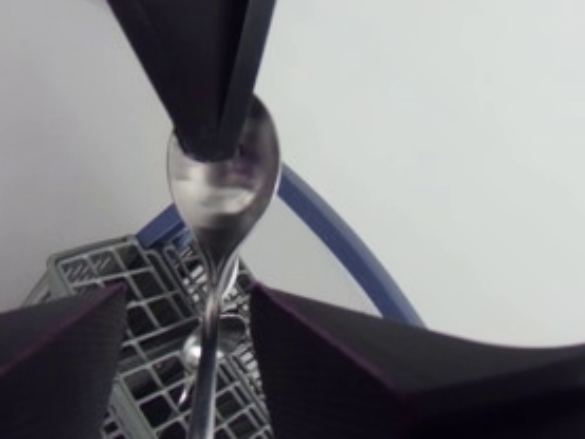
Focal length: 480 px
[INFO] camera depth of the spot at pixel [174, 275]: 264 mm
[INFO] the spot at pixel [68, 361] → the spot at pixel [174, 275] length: 177 mm
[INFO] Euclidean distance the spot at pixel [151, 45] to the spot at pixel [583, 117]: 694 mm
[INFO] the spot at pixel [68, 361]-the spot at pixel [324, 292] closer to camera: the spot at pixel [68, 361]
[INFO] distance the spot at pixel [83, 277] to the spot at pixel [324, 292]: 487 mm
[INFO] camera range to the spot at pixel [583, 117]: 594 mm
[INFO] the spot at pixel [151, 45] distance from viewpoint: 80 mm
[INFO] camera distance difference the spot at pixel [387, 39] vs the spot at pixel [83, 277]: 491 mm
